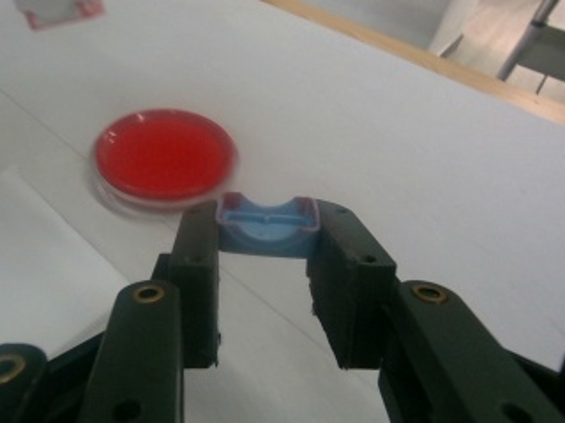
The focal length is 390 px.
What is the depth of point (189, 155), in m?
0.21
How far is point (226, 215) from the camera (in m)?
0.08
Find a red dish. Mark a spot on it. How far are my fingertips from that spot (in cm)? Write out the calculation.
Where the fingertips would meet: at (261, 233), depth ≈ 11.2 cm
Red dish: at (163, 159), depth ≈ 20.6 cm
Ahead = object depth - fingertip depth = 20.6 - 11.2 = 9.4 cm
Right of the fingertips ≈ -4.5 cm
Down from the fingertips ≈ -3.4 cm
Total distance = sqrt(ahead^2 + right^2 + down^2) = sqrt(9.4^2 + (-4.5)^2 + (-3.4)^2) = 11.0 cm
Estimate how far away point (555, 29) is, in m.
1.27
